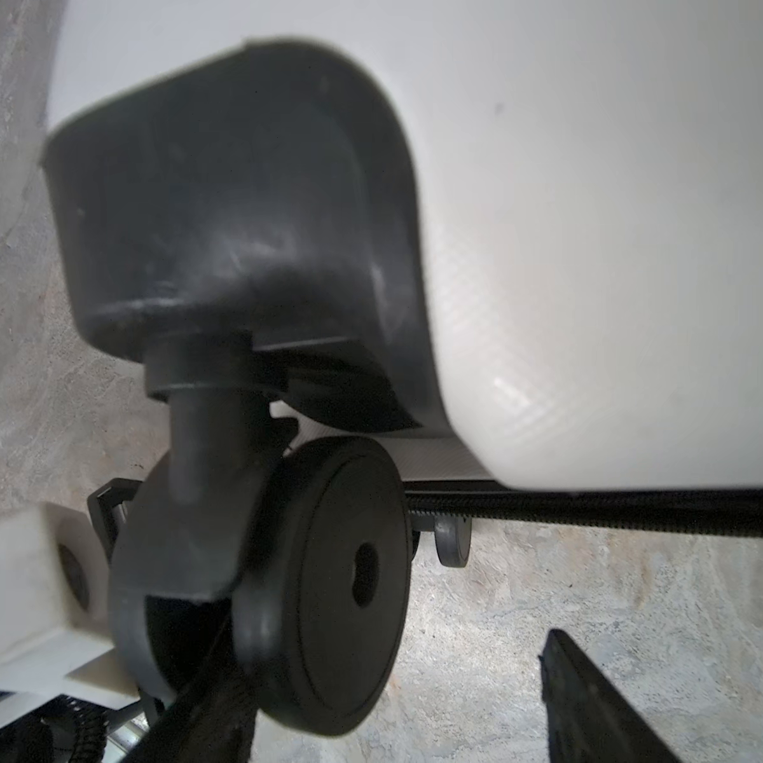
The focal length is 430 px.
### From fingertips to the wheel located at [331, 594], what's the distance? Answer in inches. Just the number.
0.8

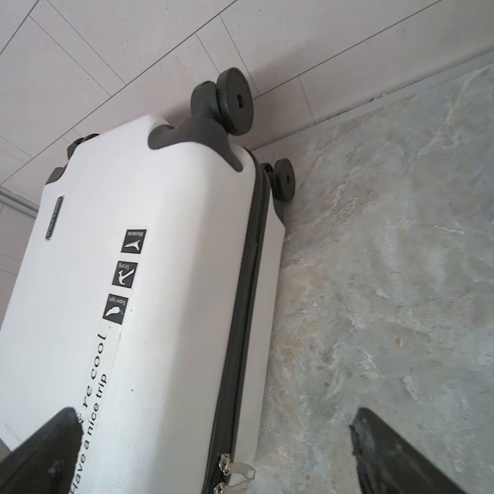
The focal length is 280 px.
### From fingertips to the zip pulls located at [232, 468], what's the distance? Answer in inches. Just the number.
7.8

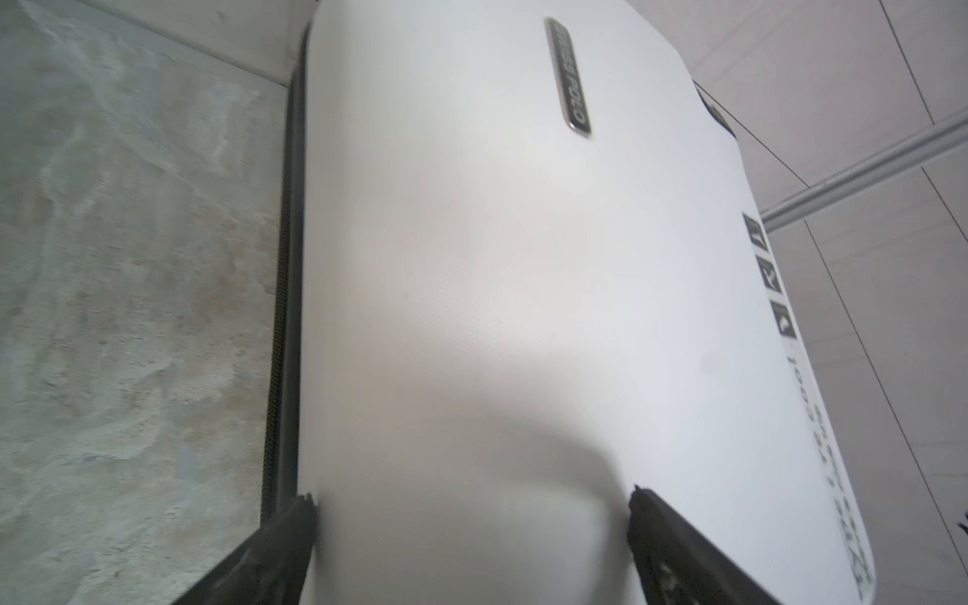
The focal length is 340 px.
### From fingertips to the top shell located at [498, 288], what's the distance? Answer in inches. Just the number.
2.4

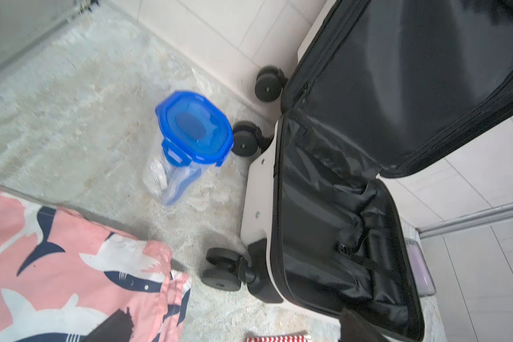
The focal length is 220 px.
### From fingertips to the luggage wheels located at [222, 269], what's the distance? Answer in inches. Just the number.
8.3

